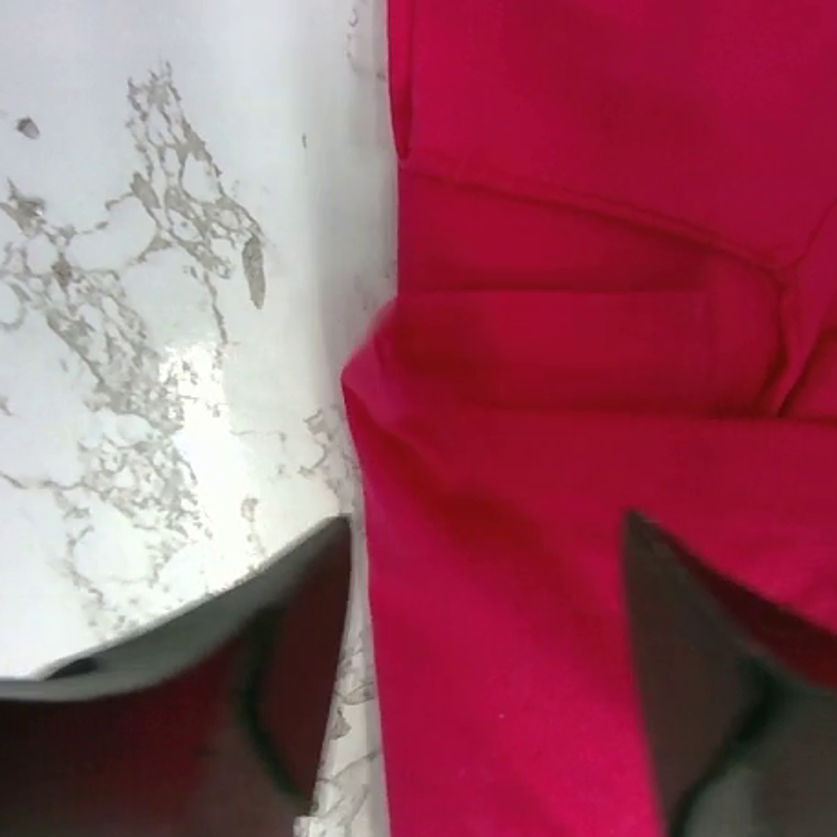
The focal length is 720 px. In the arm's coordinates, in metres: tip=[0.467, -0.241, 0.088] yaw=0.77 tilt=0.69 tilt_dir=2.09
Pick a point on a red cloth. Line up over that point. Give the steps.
Red cloth: at (729, 246)
Where the gripper would land: (452, 471)
Offset right in the picture ~ 0.080 m
Offset up in the picture ~ 0.061 m
Picture right, in the arm's axes = (cos(yaw), sin(yaw)) = (cos(0.77), sin(0.77)) = (0.718, 0.696)
Picture up, in the arm's axes = (-sin(yaw), cos(yaw)) = (-0.696, 0.718)
Move = offset right * picture right + offset up * picture up = 0.080 * (0.718, 0.696) + 0.061 * (-0.696, 0.718) = (0.015, 0.099) m
New position = tip + move = (0.467, -0.241) + (0.015, 0.099) = (0.482, -0.142) m
Length of the move = sqrt(0.015**2 + 0.099**2) = 0.100 m
Lined up to begin with (within 0.02 m)? 0.100 >= 0.02, so no
